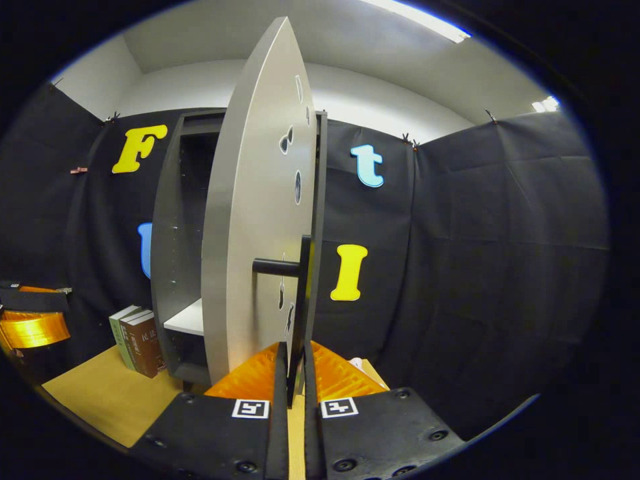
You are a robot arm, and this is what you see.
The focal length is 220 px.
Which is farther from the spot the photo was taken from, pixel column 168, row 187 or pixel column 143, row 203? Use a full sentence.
From the camera's viewpoint, the farther of pixel column 168, row 187 and pixel column 143, row 203 is pixel column 143, row 203.
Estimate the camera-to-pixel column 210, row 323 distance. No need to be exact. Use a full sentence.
Pixel column 210, row 323 appears at a camera distance of 9 cm.
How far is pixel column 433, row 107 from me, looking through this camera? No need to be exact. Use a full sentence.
In camera coordinates, pixel column 433, row 107 has a depth of 127 cm.
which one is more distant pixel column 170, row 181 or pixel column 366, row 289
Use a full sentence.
Between pixel column 170, row 181 and pixel column 366, row 289, the one lying at greater depth is pixel column 366, row 289.
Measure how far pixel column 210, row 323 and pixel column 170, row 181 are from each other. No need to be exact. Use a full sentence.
The estimated distance from pixel column 170, row 181 to pixel column 210, row 323 is 41 cm.
